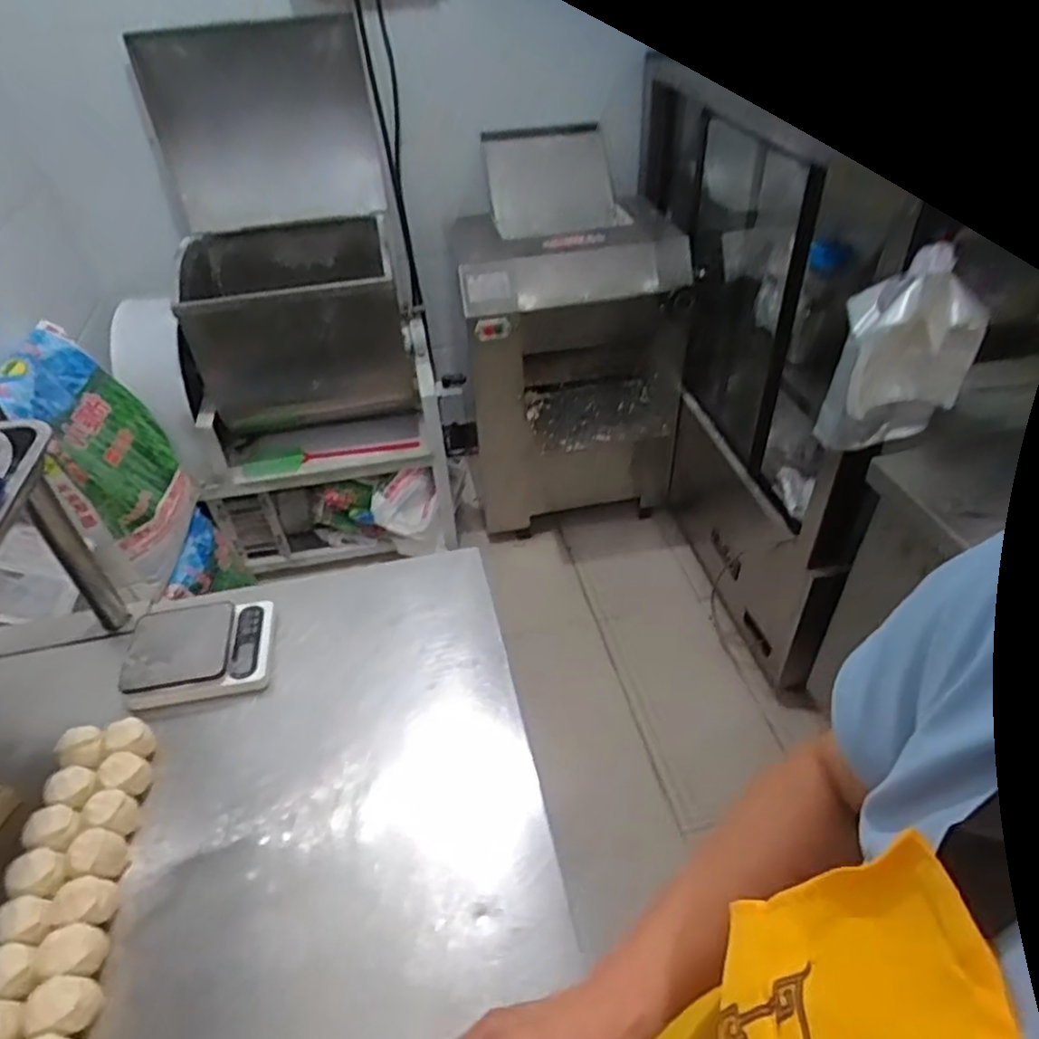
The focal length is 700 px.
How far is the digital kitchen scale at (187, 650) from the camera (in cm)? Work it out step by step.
Edge pixels: (122, 666), (273, 640)
True size ≈ 19.5 cm
Size in the image = √((273 - 122)² + (666 - 640)²) = 153 px
Distance = focal length × true size / size in the image = 700 × 19.5 / 153 = 89.2 cm
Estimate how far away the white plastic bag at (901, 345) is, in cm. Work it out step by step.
Edge pixels: (936, 242), (882, 443)
True size ≈ 32.4 cm
Size in the image = √((936 - 882)² + (443 - 242)²) = 208 px
Distance = focal length × true size / size in the image = 700 × 32.4 / 208 = 109.0 cm
